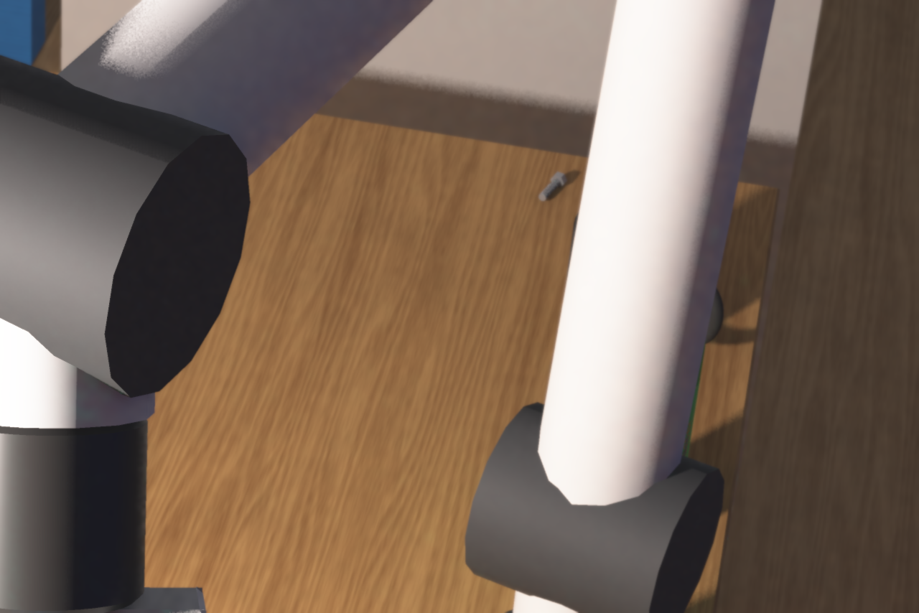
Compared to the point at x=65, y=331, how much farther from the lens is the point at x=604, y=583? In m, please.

0.52

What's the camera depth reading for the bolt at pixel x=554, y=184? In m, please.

2.11

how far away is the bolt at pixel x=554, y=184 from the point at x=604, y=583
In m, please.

0.62

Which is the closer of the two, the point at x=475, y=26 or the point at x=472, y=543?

point at x=472, y=543

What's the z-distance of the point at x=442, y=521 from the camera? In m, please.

1.81

